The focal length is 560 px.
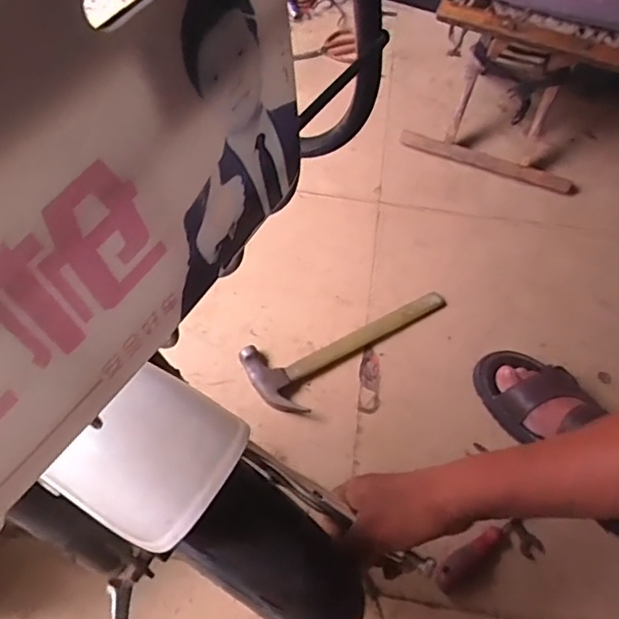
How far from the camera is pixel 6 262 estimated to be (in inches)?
3.15

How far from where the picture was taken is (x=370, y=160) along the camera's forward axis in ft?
3.346

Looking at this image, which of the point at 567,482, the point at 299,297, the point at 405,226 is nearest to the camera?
the point at 567,482

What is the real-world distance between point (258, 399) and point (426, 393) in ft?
0.833

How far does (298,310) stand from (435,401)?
0.250 meters

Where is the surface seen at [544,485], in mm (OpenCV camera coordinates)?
(179, 133, 434)

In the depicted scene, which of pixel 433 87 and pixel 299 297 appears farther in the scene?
pixel 433 87

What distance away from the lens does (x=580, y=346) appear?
895mm

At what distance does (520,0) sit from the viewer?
815mm

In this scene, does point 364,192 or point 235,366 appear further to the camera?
point 364,192

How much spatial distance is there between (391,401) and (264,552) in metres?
0.502

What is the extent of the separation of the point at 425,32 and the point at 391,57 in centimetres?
9.9

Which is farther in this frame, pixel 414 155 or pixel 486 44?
pixel 414 155

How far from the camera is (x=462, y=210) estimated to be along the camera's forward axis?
995mm

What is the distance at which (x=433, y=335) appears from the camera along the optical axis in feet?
2.890

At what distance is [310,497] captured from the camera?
0.500 m

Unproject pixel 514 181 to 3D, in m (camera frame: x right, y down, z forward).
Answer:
(0.377, -0.236, 1.012)

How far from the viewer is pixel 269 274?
0.897 metres

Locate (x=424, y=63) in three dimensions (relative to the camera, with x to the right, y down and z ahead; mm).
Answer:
(243, -520, 1149)

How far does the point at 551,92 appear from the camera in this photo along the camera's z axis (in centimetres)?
99.8

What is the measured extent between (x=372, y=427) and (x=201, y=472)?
51.3 cm

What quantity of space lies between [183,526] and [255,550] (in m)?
0.058

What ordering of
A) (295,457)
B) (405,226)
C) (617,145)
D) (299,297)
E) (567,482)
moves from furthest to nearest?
(617,145) → (405,226) → (299,297) → (295,457) → (567,482)
